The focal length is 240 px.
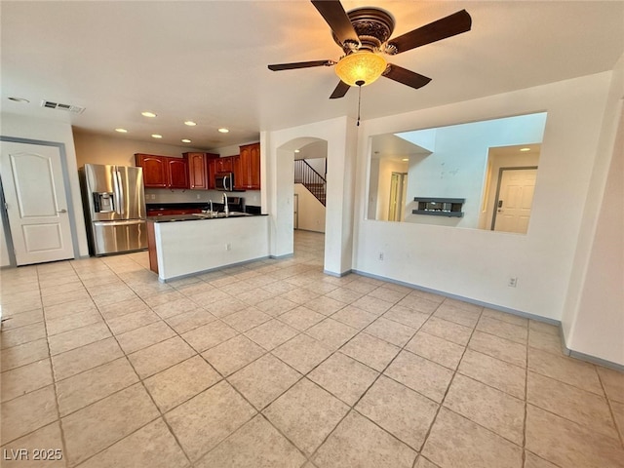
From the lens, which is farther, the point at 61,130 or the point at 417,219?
the point at 417,219

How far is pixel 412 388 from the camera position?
67.6 inches

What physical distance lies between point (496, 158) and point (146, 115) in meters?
7.24

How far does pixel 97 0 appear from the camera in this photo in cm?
140

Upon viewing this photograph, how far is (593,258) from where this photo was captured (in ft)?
6.38

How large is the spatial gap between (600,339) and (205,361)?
10.5ft

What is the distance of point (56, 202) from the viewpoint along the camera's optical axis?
4.26 meters

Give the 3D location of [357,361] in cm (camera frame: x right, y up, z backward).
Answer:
(37, -104, -198)

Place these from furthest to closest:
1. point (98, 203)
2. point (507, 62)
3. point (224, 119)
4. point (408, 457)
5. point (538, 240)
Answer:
point (98, 203), point (224, 119), point (538, 240), point (507, 62), point (408, 457)

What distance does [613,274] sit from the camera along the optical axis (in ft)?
6.18

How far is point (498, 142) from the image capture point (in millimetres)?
4777

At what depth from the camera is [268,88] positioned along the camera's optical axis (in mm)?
2578

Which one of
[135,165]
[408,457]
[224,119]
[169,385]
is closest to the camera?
[408,457]

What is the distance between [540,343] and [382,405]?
1.80 meters

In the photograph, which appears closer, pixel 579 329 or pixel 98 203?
pixel 579 329

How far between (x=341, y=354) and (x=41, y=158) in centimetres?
565

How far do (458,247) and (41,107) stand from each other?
588 centimetres

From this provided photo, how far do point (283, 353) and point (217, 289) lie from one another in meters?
1.73

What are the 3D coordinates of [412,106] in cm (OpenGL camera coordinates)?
(127, 160, -305)

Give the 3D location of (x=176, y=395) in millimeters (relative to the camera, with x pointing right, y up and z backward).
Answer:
(-900, -1076, -1620)

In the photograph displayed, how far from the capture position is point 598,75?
2.17 m

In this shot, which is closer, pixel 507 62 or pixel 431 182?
pixel 507 62

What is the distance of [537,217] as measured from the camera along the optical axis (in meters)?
2.56
